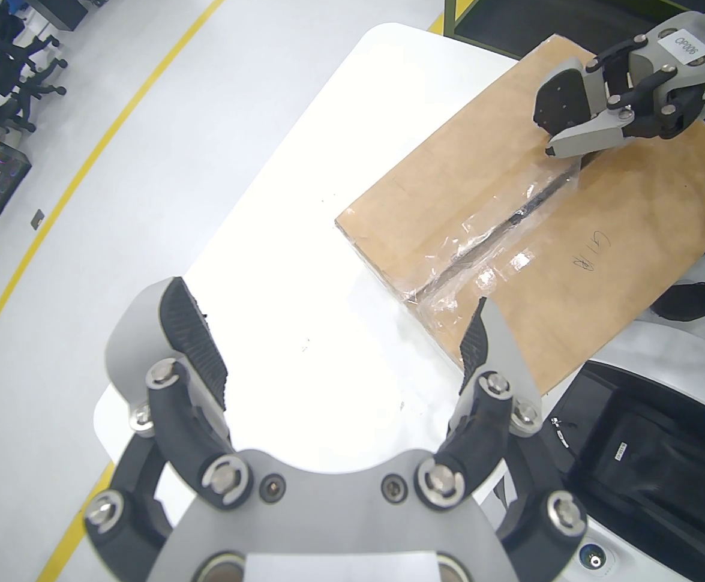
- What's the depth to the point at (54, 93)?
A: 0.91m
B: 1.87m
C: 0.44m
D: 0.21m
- B
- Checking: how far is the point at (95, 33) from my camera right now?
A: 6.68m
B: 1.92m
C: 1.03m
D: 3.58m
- B
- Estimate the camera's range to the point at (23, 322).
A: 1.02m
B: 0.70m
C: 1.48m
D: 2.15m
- C
